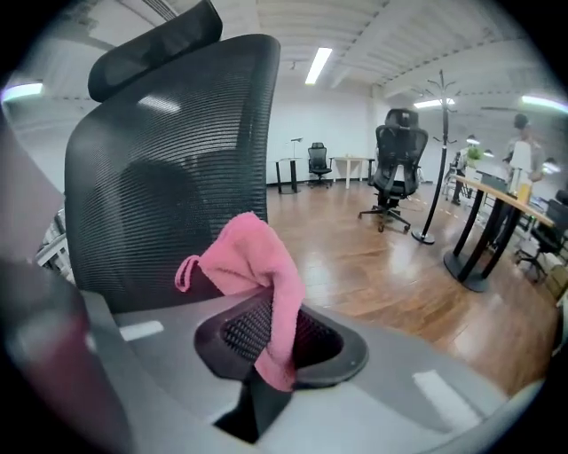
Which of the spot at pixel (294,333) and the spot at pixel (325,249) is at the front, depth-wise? spot at pixel (294,333)
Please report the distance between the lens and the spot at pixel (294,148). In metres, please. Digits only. 2.91
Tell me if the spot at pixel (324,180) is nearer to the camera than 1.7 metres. no
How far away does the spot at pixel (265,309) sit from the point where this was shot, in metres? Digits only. 0.09
